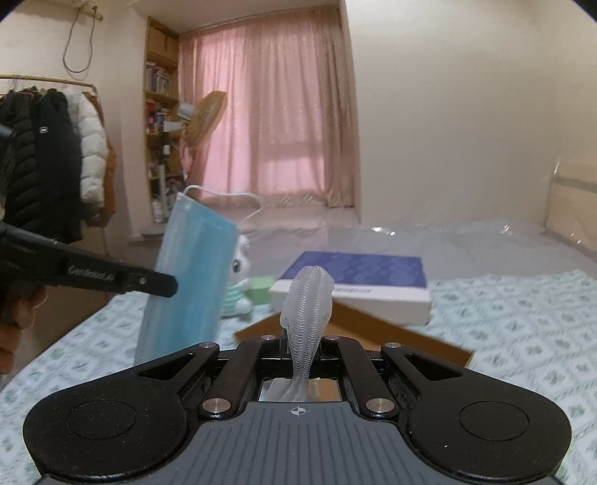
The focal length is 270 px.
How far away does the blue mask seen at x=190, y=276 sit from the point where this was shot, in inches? 9.3 inches
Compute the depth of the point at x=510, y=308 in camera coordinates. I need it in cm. 51.9 centimetres
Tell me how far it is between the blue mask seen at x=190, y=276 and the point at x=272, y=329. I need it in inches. 11.8 inches
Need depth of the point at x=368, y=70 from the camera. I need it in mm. 1146 millimetres
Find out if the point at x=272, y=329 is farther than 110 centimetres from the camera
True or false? false
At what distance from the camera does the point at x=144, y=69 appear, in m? 1.498 metres
